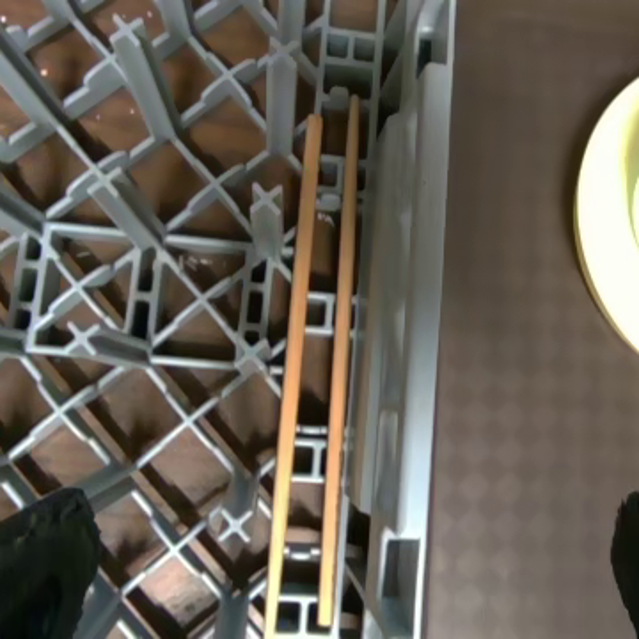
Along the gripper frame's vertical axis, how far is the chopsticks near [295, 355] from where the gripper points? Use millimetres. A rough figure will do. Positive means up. -56
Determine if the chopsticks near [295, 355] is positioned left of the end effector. yes
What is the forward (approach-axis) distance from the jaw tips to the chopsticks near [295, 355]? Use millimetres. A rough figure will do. 155
